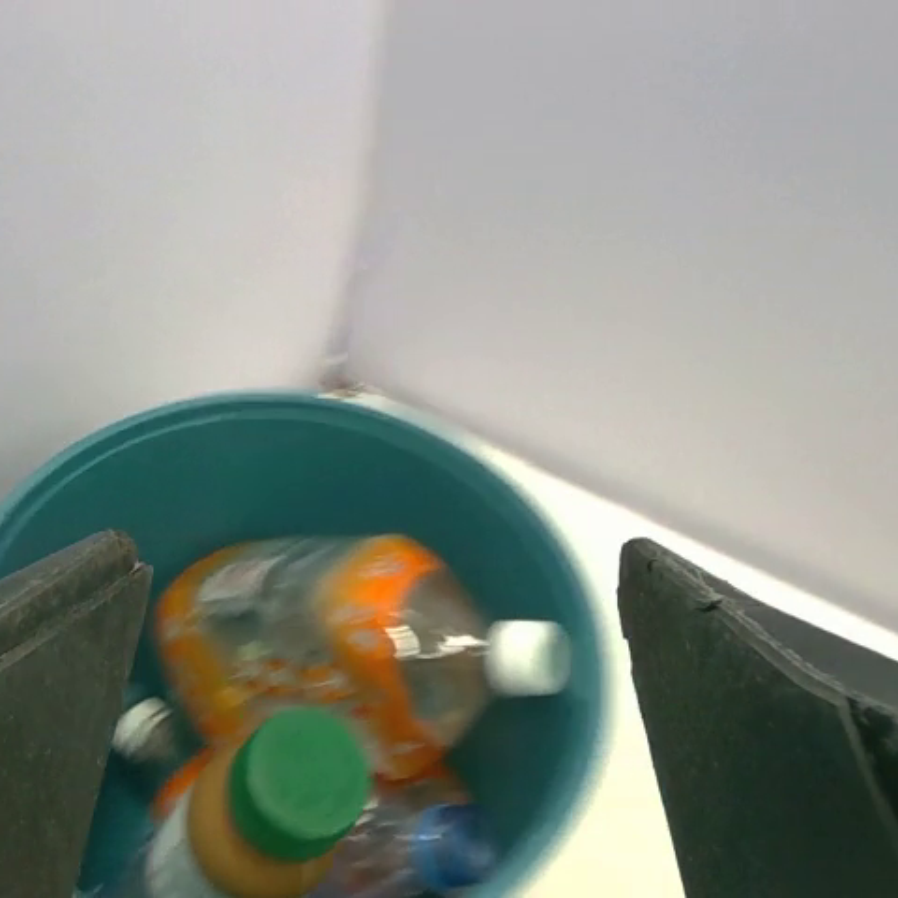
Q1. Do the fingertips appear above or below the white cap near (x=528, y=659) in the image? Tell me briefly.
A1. In the image, the fingertips are above the white cap near (x=528, y=659).

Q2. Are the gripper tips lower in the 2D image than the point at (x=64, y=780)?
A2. No.

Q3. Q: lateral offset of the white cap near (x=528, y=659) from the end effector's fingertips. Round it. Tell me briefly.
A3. Roughly 5 centimeters right for the white cap near (x=528, y=659).

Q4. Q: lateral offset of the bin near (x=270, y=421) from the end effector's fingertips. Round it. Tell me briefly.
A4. Roughly 6 centimeters left for the bin near (x=270, y=421).

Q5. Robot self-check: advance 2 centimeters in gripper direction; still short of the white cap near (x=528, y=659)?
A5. yes

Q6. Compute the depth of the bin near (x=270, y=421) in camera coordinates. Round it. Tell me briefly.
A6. Close to 39 centimeters.

